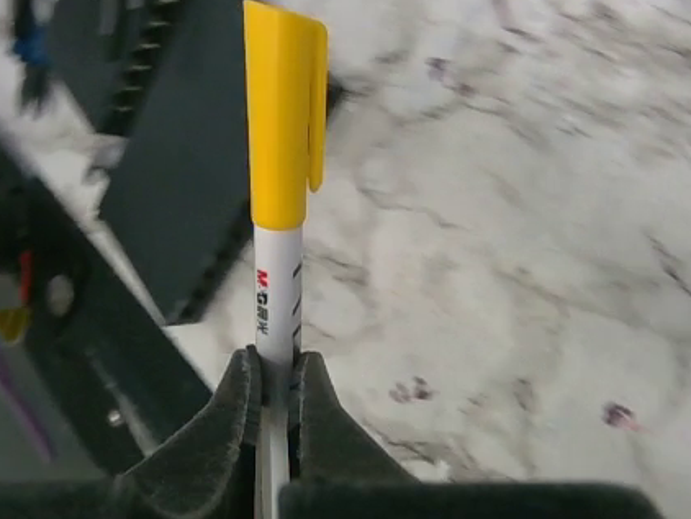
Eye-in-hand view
Which sits closer to the camera, the spot at [210, 238] or the spot at [662, 462], in this frame?

the spot at [662, 462]

Guess how far the spot at [220, 375] is from the lens. Give it in inches.

14.0 in

Is the gap between the camera and the spot at [153, 354] smaller than 20 in? Return a boolean.

true

I'd like the distance from the camera to the spot at [338, 20]. Give it in inches.

11.9 in

How far into the scene is the spot at [192, 133], counting from the camera? Give it in inches.

13.2 in

Where along the depth axis is the spot at [158, 121], counting from the camera? Give it in inches.

14.0 in

